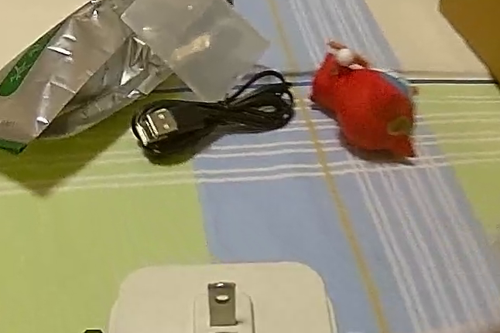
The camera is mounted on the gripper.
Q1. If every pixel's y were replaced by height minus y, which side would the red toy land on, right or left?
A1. right

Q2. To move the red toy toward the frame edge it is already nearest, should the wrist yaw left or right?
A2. left

